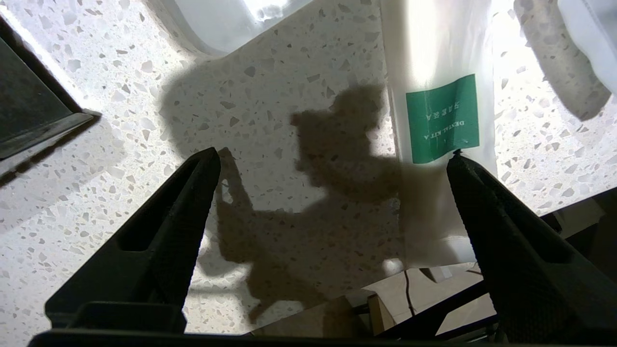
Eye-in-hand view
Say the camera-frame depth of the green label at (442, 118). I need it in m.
0.120
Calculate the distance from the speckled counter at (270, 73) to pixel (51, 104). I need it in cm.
8.3
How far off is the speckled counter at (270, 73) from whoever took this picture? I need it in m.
0.123
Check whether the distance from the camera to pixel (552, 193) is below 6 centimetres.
No
